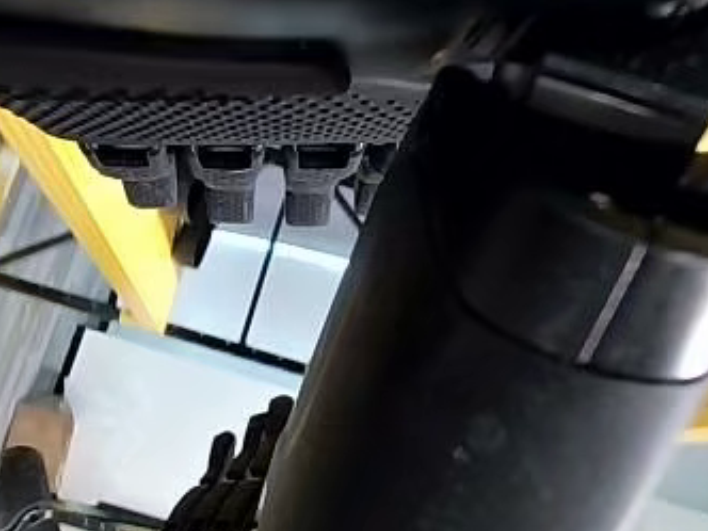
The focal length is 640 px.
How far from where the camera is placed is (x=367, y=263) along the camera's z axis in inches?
2.72

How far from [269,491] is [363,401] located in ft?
0.084

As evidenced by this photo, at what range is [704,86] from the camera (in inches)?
2.16

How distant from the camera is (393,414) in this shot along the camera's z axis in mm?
67

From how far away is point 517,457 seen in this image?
6.5cm

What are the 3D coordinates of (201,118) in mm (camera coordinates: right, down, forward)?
(-22, -21, 89)

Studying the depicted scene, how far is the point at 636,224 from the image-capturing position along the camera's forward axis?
0.182 feet

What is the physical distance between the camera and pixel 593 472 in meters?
0.066

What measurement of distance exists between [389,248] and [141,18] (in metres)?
0.031

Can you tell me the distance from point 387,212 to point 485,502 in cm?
3.1

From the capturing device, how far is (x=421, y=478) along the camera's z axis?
0.222 ft

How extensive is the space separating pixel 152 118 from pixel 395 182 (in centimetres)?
4.4

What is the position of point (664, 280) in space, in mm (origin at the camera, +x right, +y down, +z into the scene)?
(25, 1, 56)

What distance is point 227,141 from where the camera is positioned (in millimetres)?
106

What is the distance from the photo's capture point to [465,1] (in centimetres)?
5.2

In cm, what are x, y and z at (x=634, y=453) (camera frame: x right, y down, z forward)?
(2.7, 1.8, 6.6)

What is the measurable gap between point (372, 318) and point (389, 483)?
0.018 metres
